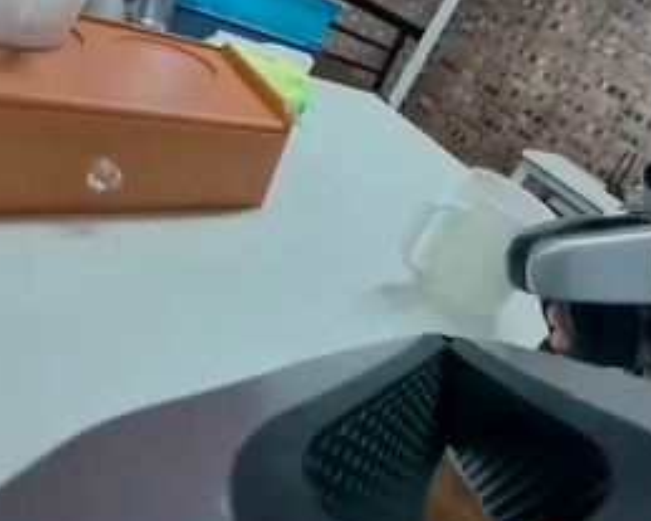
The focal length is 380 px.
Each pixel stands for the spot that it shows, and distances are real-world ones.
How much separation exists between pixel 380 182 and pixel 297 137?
0.114m

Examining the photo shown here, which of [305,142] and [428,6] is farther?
[428,6]

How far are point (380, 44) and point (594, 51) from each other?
4.830 feet

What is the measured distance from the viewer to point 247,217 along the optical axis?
0.296 metres

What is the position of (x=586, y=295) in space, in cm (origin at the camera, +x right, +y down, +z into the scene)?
(10.1, 2.0, 13.1)

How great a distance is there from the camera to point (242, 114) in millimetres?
250

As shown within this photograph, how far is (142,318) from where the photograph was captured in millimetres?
202

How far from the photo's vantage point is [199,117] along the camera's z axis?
0.224 metres

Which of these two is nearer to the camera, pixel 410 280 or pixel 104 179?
pixel 104 179

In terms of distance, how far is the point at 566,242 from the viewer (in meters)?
0.130

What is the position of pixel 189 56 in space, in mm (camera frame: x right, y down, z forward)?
(-122, -160, 294)

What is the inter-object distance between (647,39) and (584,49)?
369mm

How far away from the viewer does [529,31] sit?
5.808 feet

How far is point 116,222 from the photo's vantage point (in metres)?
0.237

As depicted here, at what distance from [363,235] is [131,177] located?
19.2 centimetres

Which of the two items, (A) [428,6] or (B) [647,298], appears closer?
(B) [647,298]

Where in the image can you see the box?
[71, 124]

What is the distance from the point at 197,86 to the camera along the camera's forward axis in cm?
25.1
